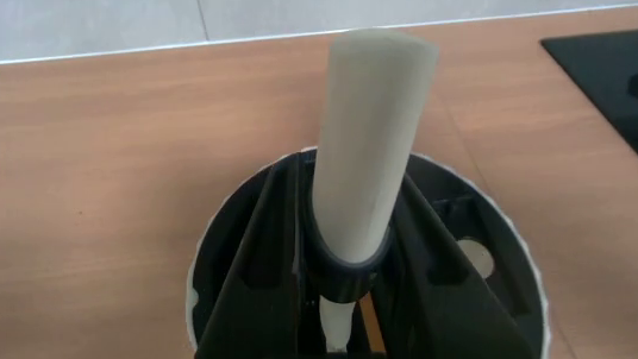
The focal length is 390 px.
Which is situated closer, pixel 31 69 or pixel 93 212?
pixel 93 212

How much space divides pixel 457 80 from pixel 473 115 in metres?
0.076

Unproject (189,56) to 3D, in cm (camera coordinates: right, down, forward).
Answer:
(-19.6, -18.7, 58.1)

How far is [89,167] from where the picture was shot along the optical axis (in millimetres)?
439

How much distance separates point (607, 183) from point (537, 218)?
0.117 m

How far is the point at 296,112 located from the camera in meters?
0.508

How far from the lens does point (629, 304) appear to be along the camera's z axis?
37.2cm

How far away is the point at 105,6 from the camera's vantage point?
556 millimetres

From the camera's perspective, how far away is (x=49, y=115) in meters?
0.488

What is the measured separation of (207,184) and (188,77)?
0.202 metres

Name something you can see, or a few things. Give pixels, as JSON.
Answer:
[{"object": "cream-handled utensil", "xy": [369, 149]}, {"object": "holder", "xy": [530, 282]}]

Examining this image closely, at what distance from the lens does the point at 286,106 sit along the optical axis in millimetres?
515

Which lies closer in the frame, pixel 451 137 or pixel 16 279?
pixel 16 279

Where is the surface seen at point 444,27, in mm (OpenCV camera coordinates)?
(207, -251, 643)

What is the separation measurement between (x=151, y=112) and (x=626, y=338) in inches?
22.61

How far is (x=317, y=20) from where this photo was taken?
63.0cm

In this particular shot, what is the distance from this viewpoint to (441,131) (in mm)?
504

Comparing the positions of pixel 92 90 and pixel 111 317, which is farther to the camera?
pixel 92 90
